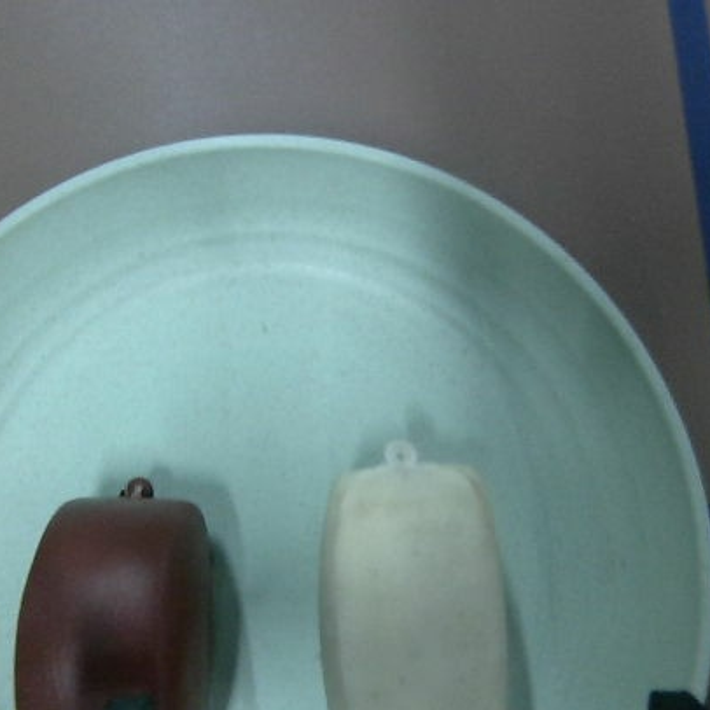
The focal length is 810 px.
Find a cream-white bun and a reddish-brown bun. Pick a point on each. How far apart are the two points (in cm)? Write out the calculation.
Cream-white bun: pixel (415, 619), depth ≈ 15.6 cm
Reddish-brown bun: pixel (119, 632), depth ≈ 16.3 cm
Offset across the image ≈ 5.9 cm
Depth offset = 16.3 - 15.6 = 0.7 cm
Distance = √(offset across the image² + depth offset²) = √(5.9² + 0.7²) = 5.9 cm
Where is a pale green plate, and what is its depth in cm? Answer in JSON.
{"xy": [259, 298], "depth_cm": 20.8}
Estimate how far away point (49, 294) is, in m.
0.20
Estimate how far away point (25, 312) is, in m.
0.20
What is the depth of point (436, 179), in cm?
19.0
